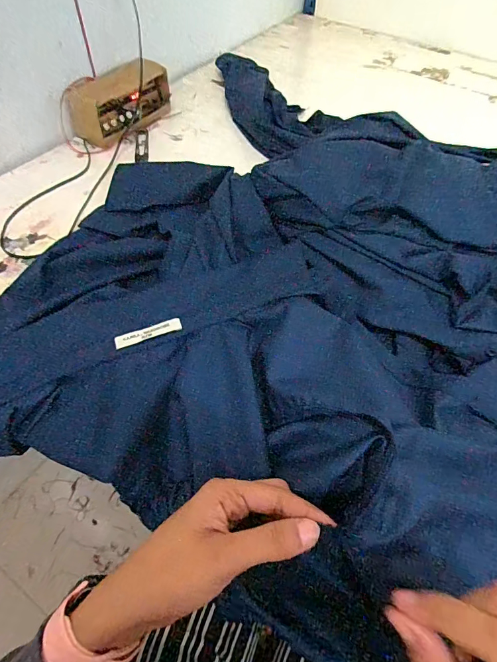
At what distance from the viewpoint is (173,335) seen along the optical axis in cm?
39.4

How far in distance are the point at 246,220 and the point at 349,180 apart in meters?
0.132

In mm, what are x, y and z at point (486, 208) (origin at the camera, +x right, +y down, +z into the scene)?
(289, -148, 465)

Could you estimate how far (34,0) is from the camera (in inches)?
21.94

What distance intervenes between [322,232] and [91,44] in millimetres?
538

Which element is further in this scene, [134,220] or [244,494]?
[134,220]

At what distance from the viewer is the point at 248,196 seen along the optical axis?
472mm

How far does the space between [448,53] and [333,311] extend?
3.095 feet

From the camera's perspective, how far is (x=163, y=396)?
1.207 ft

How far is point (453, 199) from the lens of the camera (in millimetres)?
459

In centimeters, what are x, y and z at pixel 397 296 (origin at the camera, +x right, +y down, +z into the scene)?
(16.9, -3.9, 43.5)

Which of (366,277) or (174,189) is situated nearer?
(366,277)

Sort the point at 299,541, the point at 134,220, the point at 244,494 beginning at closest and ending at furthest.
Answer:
the point at 299,541 < the point at 244,494 < the point at 134,220

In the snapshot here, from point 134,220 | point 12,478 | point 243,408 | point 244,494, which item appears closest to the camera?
point 244,494

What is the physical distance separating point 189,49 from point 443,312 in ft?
2.419

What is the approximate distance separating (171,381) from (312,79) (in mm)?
814

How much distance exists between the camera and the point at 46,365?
15.10 inches

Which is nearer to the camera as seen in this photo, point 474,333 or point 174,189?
point 474,333

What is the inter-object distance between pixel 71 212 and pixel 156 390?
1.156 feet

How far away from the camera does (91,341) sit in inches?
15.52

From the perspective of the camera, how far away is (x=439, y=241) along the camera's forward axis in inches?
17.56

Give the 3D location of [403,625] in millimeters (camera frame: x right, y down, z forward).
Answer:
(73, 139, 181)

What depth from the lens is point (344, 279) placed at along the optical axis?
16.91 inches
